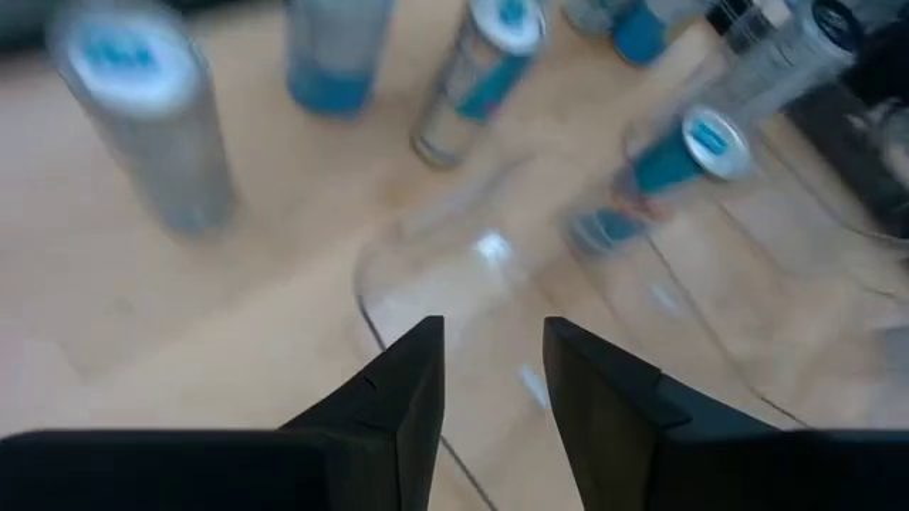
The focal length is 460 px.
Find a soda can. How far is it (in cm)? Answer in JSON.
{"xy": [500, 40], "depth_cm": 25.9}
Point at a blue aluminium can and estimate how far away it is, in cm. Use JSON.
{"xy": [335, 27], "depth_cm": 27.2}
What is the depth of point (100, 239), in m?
0.278
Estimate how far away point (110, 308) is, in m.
0.268
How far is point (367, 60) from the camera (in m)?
0.309
